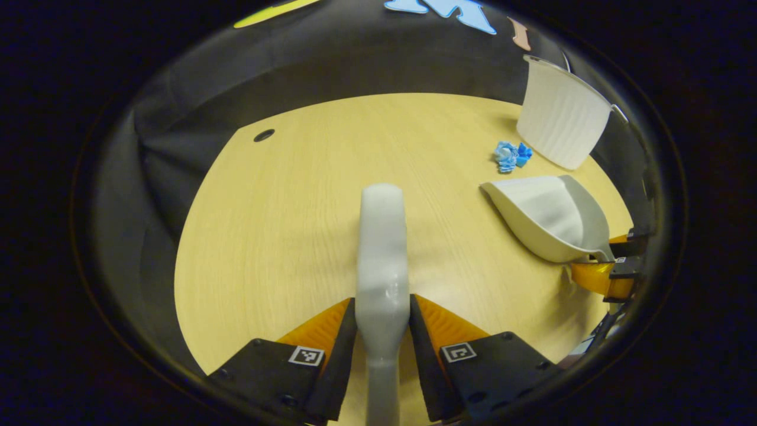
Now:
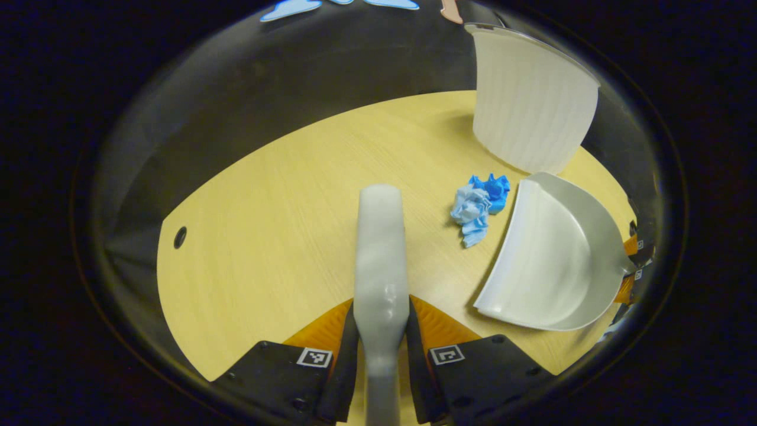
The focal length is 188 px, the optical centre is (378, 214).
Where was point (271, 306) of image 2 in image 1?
[359, 171]
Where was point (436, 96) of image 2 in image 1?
[496, 102]
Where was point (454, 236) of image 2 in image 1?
[492, 167]
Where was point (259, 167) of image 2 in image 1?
[357, 106]
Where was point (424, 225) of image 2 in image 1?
[475, 156]
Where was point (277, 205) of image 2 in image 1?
[375, 125]
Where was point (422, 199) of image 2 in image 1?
[475, 146]
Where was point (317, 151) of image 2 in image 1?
[406, 108]
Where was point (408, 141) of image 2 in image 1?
[471, 120]
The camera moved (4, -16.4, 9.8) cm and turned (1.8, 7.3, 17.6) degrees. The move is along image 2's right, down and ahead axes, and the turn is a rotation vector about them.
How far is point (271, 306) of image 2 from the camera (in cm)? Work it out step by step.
Same point in image 1: (359, 171)
Lens distortion: too large to triangulate
Depth by eye ≈ 16.3 cm
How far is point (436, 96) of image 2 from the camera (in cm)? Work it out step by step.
Same point in image 1: (496, 102)
Lens distortion: too large to triangulate
Depth by eye ≈ 48.0 cm
